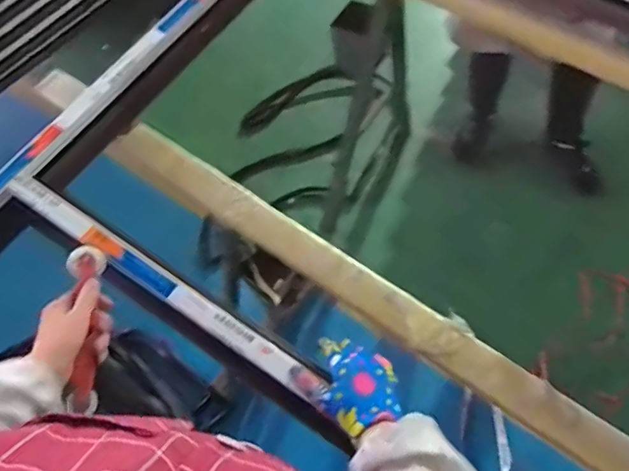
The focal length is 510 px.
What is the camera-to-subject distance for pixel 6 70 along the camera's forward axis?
1873 mm

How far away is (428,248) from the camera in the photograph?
5.735 feet

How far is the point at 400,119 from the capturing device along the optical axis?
176.8cm

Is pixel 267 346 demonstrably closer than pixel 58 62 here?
Yes

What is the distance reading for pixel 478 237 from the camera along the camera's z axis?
173.5 cm

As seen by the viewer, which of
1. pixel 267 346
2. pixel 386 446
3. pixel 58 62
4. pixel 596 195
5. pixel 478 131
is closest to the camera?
pixel 386 446

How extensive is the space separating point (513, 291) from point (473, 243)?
20.3 cm

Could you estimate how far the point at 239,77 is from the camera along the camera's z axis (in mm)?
1454

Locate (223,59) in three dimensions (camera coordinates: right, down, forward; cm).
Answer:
(-24.7, -47.7, 137.7)

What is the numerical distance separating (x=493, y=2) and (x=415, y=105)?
118.0 cm

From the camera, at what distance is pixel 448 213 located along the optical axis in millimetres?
1746

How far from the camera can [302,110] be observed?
6.351ft

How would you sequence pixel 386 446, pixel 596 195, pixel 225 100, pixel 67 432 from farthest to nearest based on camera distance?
pixel 596 195
pixel 225 100
pixel 386 446
pixel 67 432

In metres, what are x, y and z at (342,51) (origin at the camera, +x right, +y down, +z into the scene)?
(0.070, -0.452, 1.251)

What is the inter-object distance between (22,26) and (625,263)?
2222 mm

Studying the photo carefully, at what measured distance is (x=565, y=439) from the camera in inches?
25.28

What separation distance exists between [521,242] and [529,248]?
0.109 feet

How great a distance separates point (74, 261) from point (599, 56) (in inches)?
40.04

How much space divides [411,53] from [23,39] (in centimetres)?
149.8

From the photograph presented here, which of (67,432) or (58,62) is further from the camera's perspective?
(58,62)

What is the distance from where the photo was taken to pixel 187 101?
1.404 metres

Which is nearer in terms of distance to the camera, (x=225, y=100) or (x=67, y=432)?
(x=67, y=432)

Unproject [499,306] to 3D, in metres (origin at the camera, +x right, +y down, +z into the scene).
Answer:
(0.617, 0.237, 1.695)
